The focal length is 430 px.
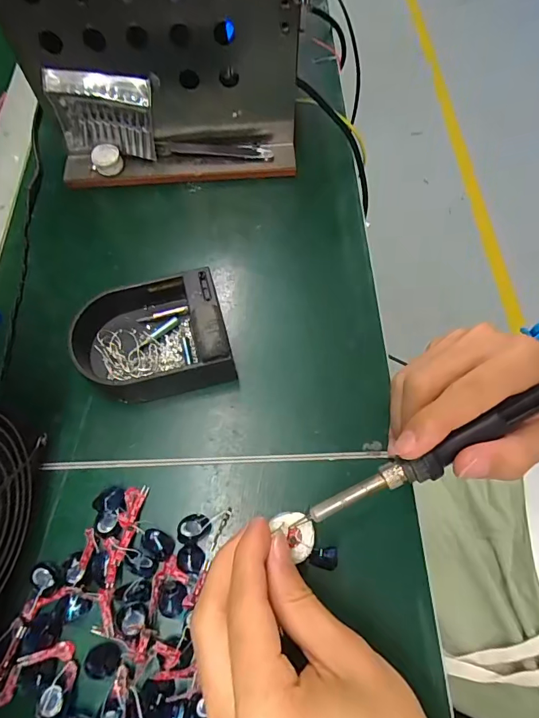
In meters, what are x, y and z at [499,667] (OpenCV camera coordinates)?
(0.197, 0.264, 0.364)

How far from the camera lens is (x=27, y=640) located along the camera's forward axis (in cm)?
22.7

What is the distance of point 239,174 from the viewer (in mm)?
368

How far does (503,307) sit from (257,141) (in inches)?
33.45

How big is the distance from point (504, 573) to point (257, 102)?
46.0cm

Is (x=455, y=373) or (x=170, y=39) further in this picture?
(x=170, y=39)

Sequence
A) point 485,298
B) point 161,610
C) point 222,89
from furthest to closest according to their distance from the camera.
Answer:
point 485,298 > point 222,89 > point 161,610

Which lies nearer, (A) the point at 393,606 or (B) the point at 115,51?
(A) the point at 393,606

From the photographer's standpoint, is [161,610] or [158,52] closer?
[161,610]

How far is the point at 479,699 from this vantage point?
0.376 m

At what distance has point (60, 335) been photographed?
0.307m

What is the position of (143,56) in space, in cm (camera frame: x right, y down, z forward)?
(-9.1, -21.7, 30.5)

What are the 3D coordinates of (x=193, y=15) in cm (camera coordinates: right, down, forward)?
(-5.0, -22.5, 27.9)

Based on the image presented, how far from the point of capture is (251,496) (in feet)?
0.860

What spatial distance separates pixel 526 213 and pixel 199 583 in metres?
0.920

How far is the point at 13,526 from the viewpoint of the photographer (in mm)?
242

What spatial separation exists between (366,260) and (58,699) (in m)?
0.329

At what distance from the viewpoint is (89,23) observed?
0.279 metres

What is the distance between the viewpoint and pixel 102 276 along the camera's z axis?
1.080 feet

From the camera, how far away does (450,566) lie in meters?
0.407

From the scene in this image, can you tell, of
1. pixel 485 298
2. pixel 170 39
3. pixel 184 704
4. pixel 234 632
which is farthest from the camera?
pixel 485 298

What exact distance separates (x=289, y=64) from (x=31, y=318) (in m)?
0.265

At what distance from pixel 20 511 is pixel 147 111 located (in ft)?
0.963
